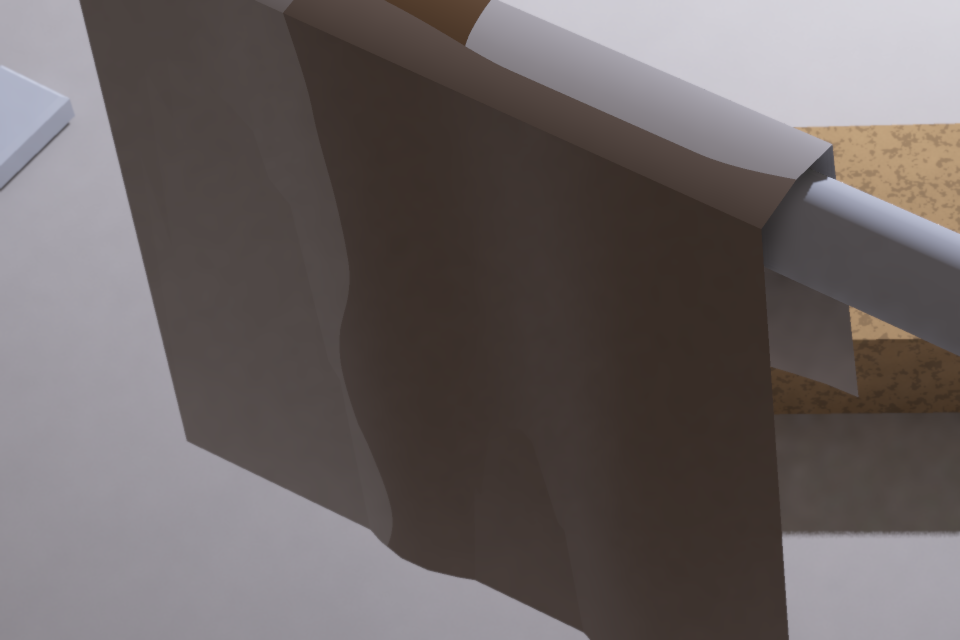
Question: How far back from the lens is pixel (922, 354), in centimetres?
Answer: Around 83.3 cm

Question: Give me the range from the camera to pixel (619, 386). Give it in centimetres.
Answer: Around 66.7 cm

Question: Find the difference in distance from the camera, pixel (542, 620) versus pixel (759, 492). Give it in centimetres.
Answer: Around 15.9 cm

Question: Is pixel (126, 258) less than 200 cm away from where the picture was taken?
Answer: Yes

